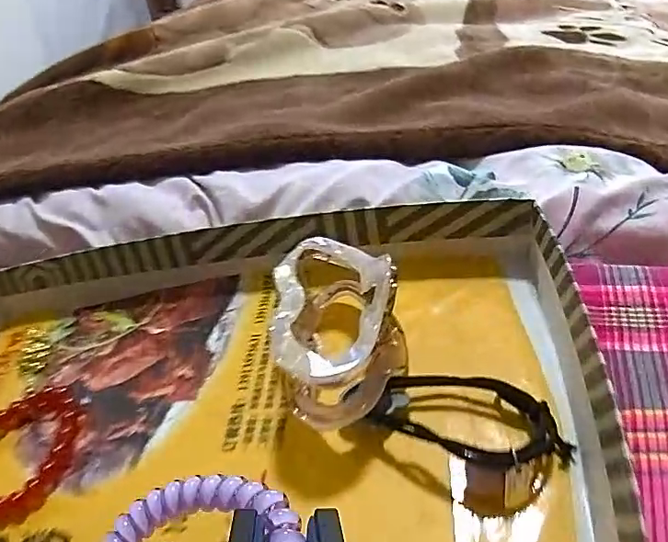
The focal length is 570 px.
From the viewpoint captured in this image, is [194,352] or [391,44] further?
[391,44]

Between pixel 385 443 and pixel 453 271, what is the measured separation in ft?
0.34

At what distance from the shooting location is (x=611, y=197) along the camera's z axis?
0.40 m

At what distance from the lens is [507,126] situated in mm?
511

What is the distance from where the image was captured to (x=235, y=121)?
24.53 inches

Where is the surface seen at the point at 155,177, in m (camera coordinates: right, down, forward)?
(-0.180, -0.101, 0.558)

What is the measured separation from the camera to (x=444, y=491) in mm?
179

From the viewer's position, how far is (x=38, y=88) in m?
0.82

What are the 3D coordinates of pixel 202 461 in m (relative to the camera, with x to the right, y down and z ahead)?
(-0.050, 0.073, 0.204)

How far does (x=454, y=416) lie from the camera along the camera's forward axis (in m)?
0.20

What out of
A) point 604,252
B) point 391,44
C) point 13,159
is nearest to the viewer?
point 604,252

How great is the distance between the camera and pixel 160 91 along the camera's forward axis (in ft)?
2.47

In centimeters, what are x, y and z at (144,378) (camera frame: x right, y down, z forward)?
(-8.7, 4.8, 24.9)

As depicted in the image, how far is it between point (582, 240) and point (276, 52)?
571 millimetres

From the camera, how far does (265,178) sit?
0.51 m

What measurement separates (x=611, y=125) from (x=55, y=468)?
55.8cm

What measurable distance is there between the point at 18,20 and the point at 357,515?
197.1 centimetres

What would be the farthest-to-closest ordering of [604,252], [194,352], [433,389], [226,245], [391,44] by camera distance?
[391,44] > [604,252] > [226,245] > [194,352] > [433,389]

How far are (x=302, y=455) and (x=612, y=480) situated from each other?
11.1cm

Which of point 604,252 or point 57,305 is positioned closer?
point 57,305

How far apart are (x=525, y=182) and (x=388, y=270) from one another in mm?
285

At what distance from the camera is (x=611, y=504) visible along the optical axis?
0.15 meters

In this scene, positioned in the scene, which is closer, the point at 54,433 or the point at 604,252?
the point at 54,433
